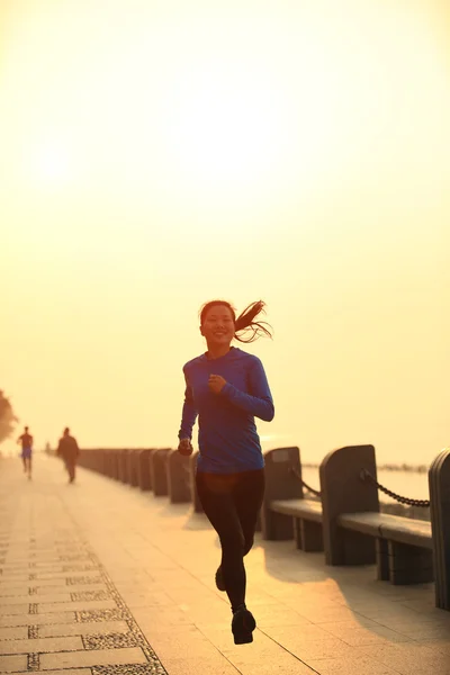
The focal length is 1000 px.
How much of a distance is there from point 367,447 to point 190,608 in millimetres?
2971

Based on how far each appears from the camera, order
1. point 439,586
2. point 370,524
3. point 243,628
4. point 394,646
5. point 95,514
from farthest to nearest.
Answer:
1. point 95,514
2. point 370,524
3. point 439,586
4. point 394,646
5. point 243,628

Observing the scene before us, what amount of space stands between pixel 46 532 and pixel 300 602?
7947mm

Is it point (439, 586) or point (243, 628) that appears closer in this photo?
point (243, 628)

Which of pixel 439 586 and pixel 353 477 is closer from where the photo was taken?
pixel 439 586

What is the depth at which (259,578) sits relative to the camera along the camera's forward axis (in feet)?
31.4

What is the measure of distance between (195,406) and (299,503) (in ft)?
21.7

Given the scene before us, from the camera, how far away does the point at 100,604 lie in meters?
8.30

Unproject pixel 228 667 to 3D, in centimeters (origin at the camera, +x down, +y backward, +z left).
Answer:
(195, -588, -2)

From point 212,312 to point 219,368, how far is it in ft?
1.06

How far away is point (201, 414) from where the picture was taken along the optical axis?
5629 millimetres

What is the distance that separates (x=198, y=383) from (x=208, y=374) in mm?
77

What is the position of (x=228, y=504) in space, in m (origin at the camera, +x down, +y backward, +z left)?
(0.93, -5.54, -0.02)

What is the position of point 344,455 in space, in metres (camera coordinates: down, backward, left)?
(1.21, -10.21, -1.23)

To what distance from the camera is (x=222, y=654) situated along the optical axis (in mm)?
6277

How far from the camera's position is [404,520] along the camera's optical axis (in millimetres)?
8992

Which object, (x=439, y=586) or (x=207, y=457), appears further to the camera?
(x=439, y=586)

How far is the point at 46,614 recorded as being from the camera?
308 inches

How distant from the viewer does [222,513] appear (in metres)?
5.53

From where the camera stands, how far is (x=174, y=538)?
1402cm

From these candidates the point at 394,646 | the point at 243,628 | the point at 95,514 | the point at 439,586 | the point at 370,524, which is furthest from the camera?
the point at 95,514

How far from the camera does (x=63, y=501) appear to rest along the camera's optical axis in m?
24.0

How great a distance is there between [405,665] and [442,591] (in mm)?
1770
